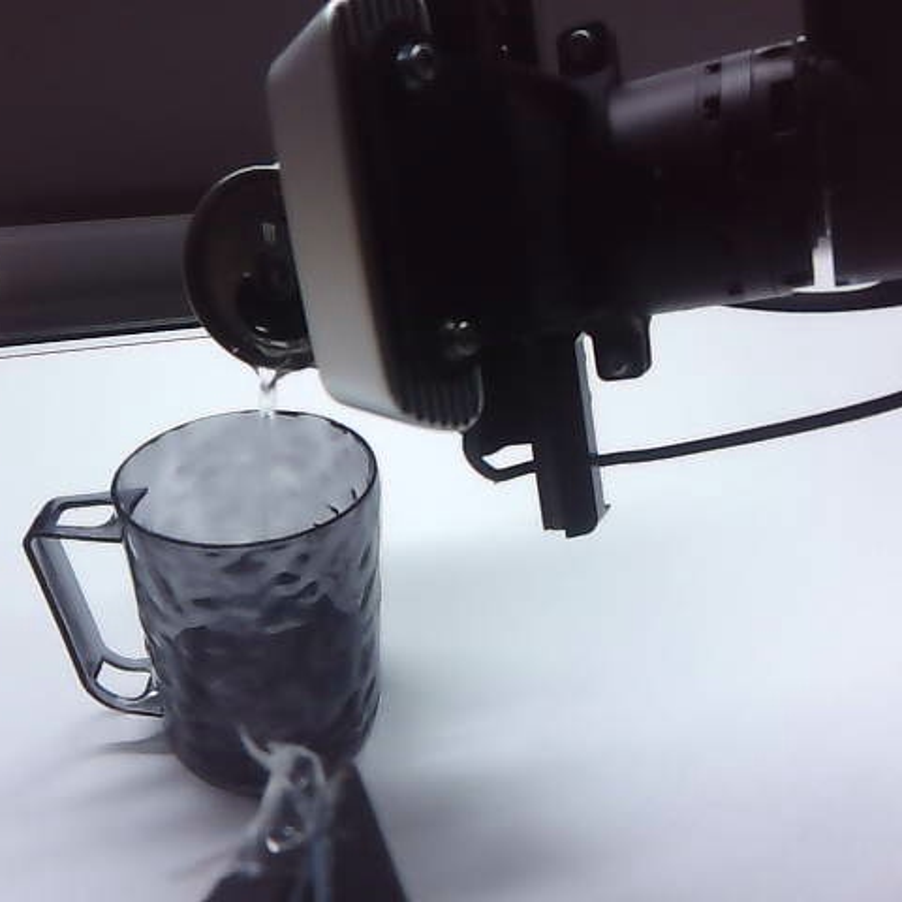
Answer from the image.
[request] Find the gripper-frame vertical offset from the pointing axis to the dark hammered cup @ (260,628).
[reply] 0.076 metres down.
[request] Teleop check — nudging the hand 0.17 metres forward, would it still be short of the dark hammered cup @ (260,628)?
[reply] No.
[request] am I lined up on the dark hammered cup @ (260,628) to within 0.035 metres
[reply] No.
